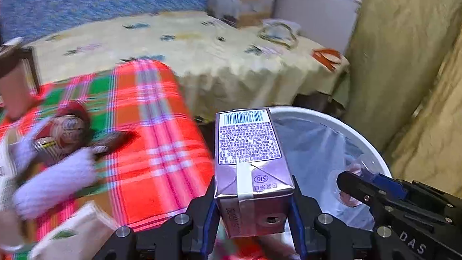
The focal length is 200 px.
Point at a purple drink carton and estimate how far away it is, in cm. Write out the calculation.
Position in the image: (249, 161)
Edges: (215, 175), (289, 170)
Apparent span = sqrt((289 - 215)^2 + (175 - 170)^2) = 74 px
True span ≈ 3.5 cm
Distance = focal length * true span / apparent span = 200 * 3.5 / 74 = 9.5 cm
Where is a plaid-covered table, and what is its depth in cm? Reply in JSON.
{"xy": [159, 161], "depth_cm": 19.9}
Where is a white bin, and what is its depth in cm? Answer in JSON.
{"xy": [326, 121], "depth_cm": 33.2}
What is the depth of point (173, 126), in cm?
24.4
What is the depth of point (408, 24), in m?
0.61
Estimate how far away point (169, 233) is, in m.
0.07
